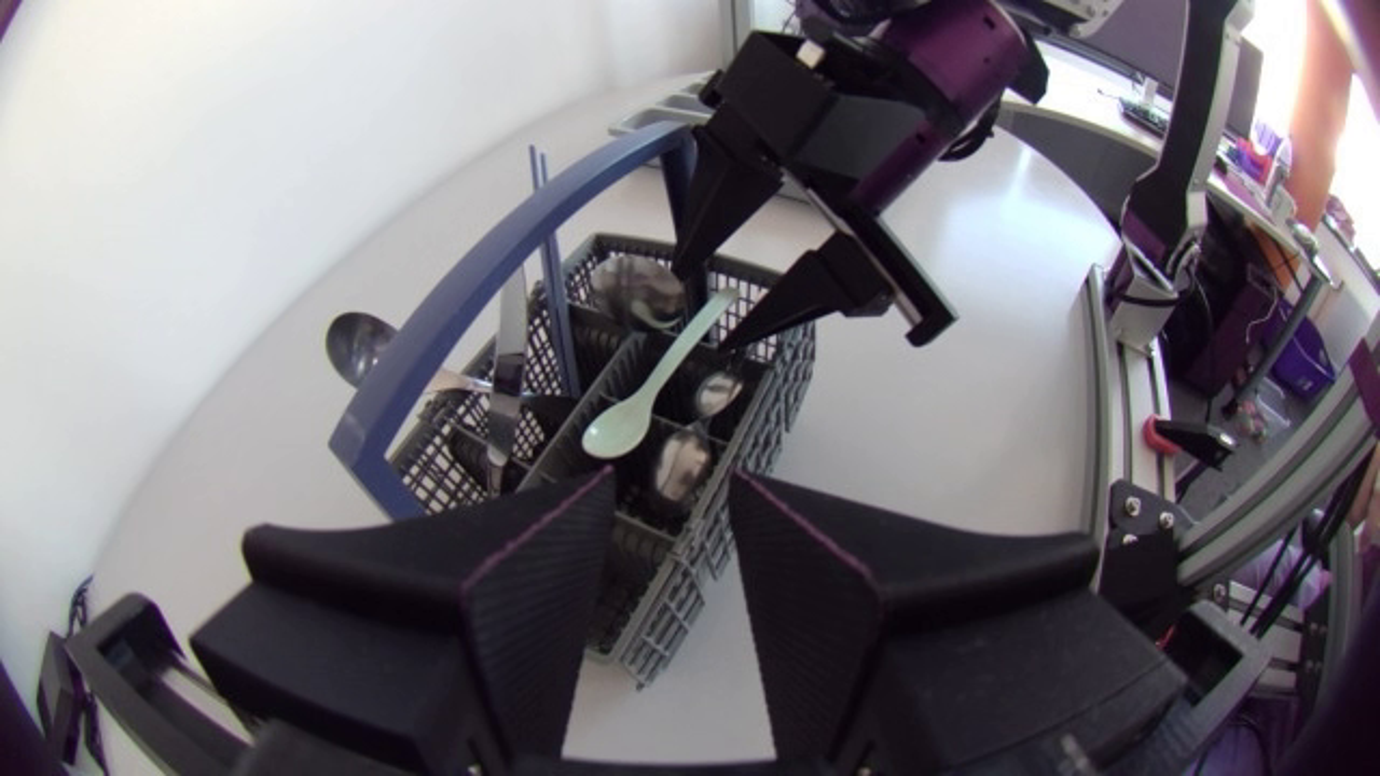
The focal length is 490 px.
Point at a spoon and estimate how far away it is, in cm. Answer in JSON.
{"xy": [635, 287], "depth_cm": 26.3}
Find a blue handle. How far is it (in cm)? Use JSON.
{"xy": [428, 335], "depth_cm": 13.1}
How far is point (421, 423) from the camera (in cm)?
23.1
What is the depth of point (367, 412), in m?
0.120
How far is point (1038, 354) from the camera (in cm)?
35.2
